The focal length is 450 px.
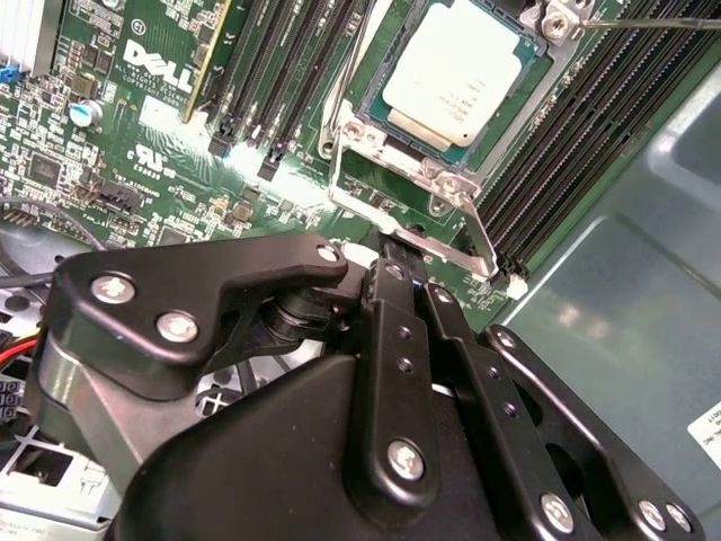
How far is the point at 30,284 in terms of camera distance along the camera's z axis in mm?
194

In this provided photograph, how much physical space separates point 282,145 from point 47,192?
0.352 feet

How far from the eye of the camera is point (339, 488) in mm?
62

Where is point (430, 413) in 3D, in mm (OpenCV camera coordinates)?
(12, 25, 75)

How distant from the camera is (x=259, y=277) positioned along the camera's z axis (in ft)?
0.305

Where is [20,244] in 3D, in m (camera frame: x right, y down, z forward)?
(-0.169, -0.012, 0.220)

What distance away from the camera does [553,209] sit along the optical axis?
0.666ft

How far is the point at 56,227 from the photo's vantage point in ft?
0.664

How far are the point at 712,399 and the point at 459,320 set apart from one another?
0.267 ft

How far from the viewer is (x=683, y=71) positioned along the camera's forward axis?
0.175 metres

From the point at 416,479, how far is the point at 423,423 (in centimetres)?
1.1

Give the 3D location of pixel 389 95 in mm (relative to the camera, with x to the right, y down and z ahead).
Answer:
(12, -66, 170)

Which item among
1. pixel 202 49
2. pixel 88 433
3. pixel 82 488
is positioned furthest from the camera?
pixel 82 488

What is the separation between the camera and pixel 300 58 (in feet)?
0.549

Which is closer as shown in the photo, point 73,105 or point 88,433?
point 88,433

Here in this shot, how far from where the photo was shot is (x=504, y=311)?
0.763 ft

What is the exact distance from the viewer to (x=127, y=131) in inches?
7.14

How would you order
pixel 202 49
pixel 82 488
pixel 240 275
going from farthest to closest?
1. pixel 82 488
2. pixel 202 49
3. pixel 240 275

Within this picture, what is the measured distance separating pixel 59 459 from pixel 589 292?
239 millimetres

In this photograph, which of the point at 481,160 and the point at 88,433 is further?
the point at 481,160

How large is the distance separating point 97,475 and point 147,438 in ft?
0.552

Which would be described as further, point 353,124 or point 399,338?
point 353,124

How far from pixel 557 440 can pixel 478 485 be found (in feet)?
0.119
